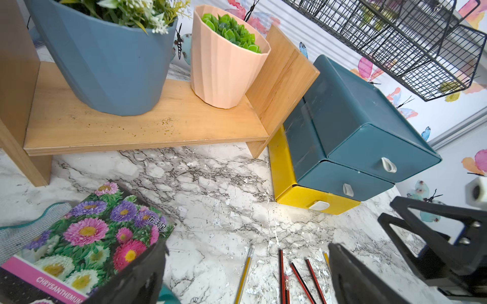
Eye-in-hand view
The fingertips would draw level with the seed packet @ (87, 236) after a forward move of 3 inches.
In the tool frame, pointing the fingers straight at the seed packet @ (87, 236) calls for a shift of 7 inches left and 3 inches down.
